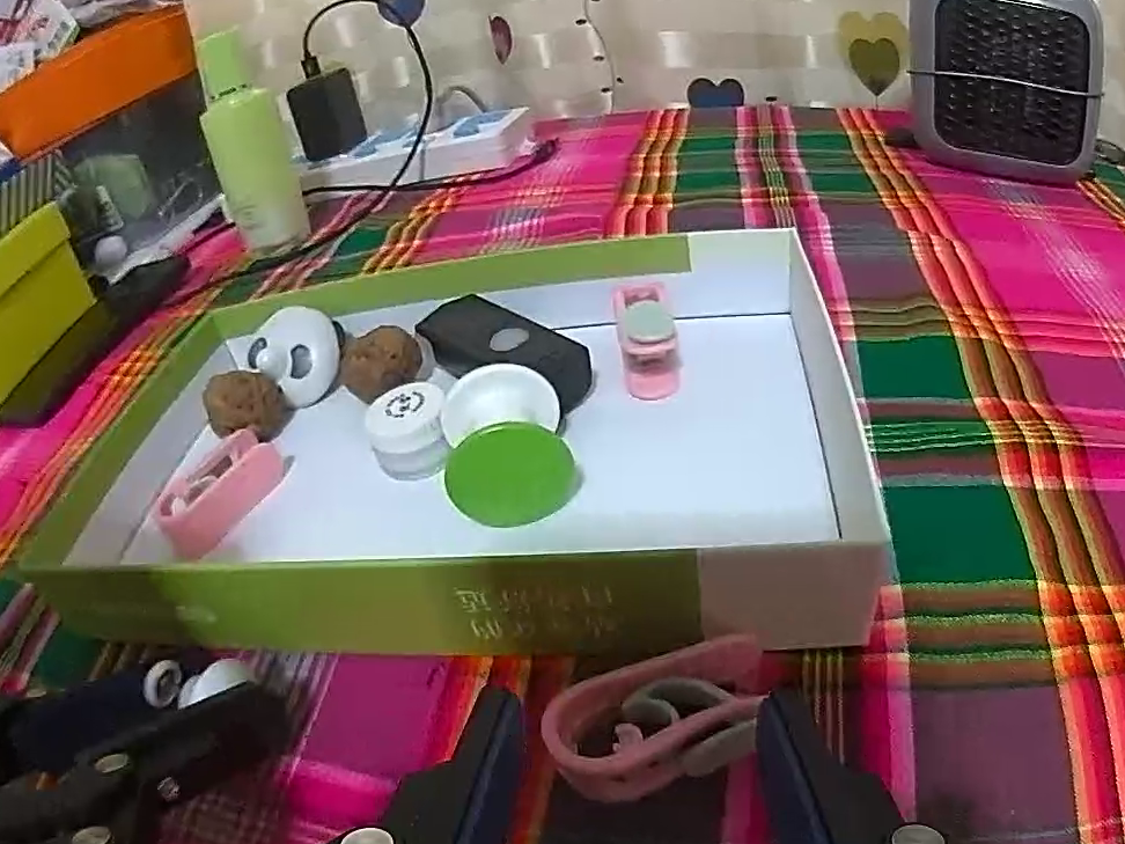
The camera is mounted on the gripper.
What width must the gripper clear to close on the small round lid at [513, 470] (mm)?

~34 mm

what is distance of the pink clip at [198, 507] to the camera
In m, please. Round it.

~0.19 m

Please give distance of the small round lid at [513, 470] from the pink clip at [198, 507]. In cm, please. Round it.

~11 cm

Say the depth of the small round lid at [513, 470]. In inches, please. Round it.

~7 in

